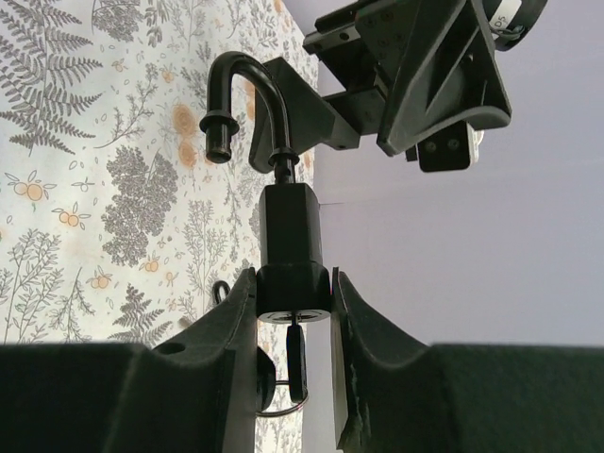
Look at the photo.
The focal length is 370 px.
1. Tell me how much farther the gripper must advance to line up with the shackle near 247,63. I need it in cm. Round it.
6 cm along the approach axis.
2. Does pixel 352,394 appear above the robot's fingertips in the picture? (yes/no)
No.
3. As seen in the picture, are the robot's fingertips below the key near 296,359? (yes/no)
No.
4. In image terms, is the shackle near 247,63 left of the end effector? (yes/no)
yes
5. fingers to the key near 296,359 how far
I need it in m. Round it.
Roughly 0.03 m.
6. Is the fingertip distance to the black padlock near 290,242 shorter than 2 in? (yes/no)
yes
